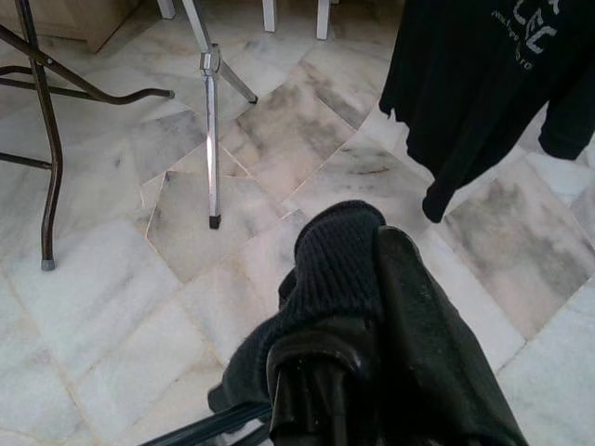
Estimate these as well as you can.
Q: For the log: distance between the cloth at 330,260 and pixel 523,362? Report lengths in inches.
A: 35.1 in
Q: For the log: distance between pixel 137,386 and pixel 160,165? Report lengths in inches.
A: 22.3 in
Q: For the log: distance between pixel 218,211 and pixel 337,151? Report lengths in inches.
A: 14.9 in
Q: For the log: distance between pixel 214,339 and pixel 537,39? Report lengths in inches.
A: 30.3 in
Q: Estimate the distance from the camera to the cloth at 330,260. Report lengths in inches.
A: 2.8 in
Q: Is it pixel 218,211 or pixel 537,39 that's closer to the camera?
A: Pixel 537,39
